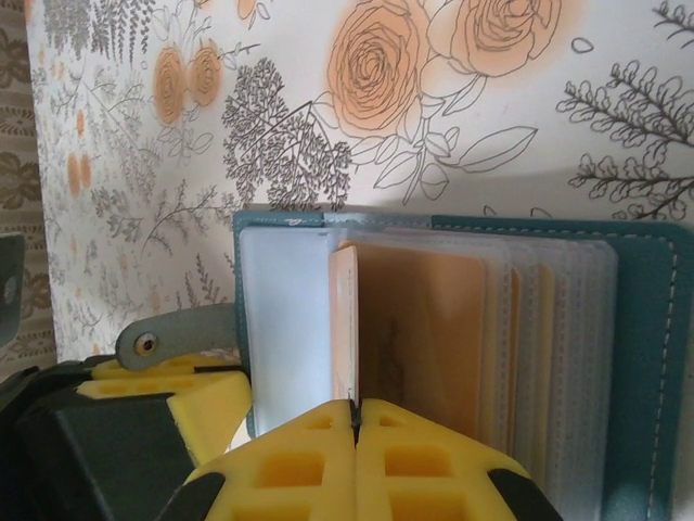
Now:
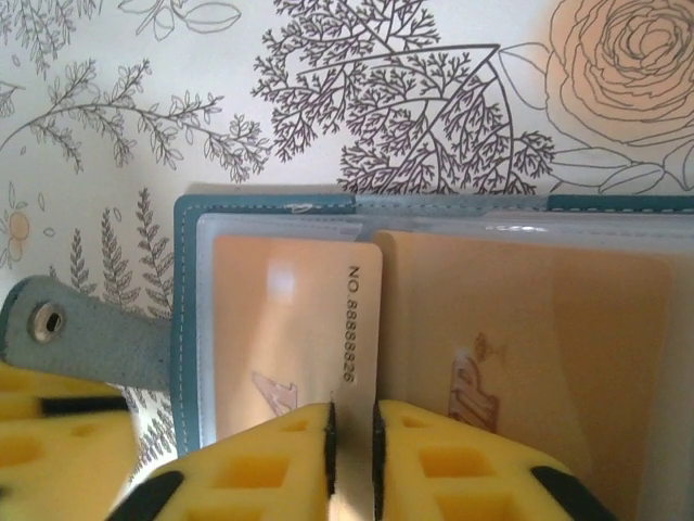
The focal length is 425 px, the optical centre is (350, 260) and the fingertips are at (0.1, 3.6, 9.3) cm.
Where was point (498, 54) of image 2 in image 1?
[312, 106]
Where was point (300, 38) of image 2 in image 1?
[237, 137]
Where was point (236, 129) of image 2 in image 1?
[225, 201]
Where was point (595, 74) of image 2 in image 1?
[353, 96]
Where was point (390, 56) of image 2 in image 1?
[272, 129]
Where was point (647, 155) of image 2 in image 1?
[388, 131]
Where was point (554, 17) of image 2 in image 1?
[328, 73]
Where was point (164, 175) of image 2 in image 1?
[203, 241]
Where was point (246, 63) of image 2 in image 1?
[220, 161]
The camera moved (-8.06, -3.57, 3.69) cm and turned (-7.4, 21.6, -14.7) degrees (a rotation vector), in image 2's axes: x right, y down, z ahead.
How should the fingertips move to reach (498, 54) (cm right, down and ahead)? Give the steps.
Match in image 1: (312, 106)
Lens distortion: small
With the camera's turn undone = (312, 106) rotated by (7.4, -21.6, 14.7) degrees = (188, -7)
Parallax in x = 188 − 498 = -310 px
Pixels from centre = 188 − 350 = -162 px
Depth = (focal length × move right − pixels from centre × move ahead) ÷ parallax = (425 × (-8.06) − (-162) × 3.69) ÷ (-310) = (-3425.5 − (-597.78)) ÷ (-310) = -2827.72 ÷ (-310) = 9.1 cm
Right of the camera = (x − centre x) × depth ÷ focal length = (498 − 350) × 9.1 ÷ 425 = 3.2 cm
Down from the camera = (y − centre y) × depth ÷ focal length = (54 − 260) × 9.1 ÷ 425 = -4.4 cm
Offset = (right, down, depth) − fingertips = (3.2, -4.4, 9.1) − (0.1, 3.6, 9.3) = (3.1, -8.0, -0.2) cm
Would the fingertips close on that exact spot? no
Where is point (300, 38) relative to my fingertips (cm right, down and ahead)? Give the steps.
Match in image 1: (237, 137)
Lens distortion: small
With the camera's turn undone = (237, 137) rotated by (7.4, -21.6, 14.7) degrees = (80, -11)
Parallax in x = 80 − 300 = -220 px
Pixels from centre = 80 − 350 = -270 px
Depth = (focal length × move right − pixels from centre × move ahead) ÷ parallax = (425 × (-8.06) − (-270) × 3.69) ÷ (-220) = (-3425.5 − (-996.3)) ÷ (-220) = -2429.2 ÷ (-220) = 11.0 cm
Right of the camera = (x − centre x) × depth ÷ focal length = (300 − 350) × 11.0 ÷ 425 = -1.3 cm
Down from the camera = (y − centre y) × depth ÷ focal length = (38 − 260) × 11.0 ÷ 425 = -5.7 cm
Offset = (right, down, depth) − fingertips = (-1.3, -5.7, 11.0) − (0.1, 3.6, 9.3) = (-1.4, -9.3, 1.7) cm
Would the fingertips close on that exact spot? no
